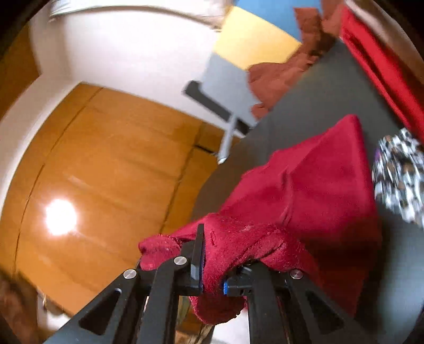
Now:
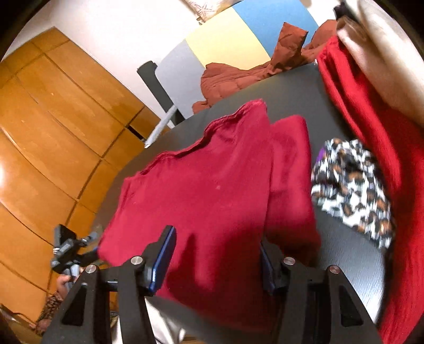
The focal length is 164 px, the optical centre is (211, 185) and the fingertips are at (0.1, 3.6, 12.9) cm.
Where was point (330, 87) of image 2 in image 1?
[367, 71]
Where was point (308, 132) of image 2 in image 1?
[362, 129]
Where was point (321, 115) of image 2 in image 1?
[369, 104]
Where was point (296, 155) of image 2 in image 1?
[355, 157]
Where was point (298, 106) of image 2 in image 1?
[348, 98]
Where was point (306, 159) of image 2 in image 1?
[364, 160]
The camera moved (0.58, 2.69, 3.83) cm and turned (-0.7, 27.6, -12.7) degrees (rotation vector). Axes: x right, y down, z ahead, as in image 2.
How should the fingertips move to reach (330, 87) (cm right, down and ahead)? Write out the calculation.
In image 1: (367, 71)
Lens distortion: too large to triangulate
Estimated depth ≈ 15.8 cm
Right of the camera ≈ 17.4 cm
Down from the camera ≈ -14.3 cm
From the fingertips = (right, down, depth) - fingertips = (17.4, -14.3, 15.8) - (0.1, 3.6, 12.9) = (17.3, -17.9, 2.9) cm
Between the fingers? no
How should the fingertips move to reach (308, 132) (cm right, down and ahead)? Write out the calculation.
In image 1: (362, 129)
Lens distortion: too large to triangulate
Estimated depth ≈ 18.6 cm
Right of the camera ≈ 13.3 cm
Down from the camera ≈ -7.3 cm
From the fingertips = (right, down, depth) - fingertips = (13.3, -7.3, 18.6) - (0.1, 3.6, 12.9) = (13.2, -10.9, 5.7) cm
Between the fingers? no
